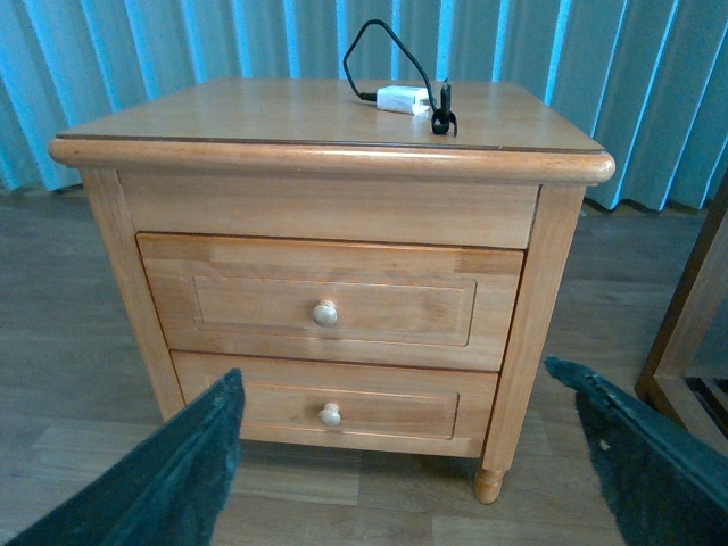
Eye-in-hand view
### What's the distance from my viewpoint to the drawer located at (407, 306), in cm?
That's 45.0 cm.

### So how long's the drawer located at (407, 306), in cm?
I'd guess 36.6 cm.

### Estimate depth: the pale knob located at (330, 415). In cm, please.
The pale knob located at (330, 415) sits about 52.3 cm away.

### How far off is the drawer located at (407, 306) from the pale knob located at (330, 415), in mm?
I'd say 171 mm.

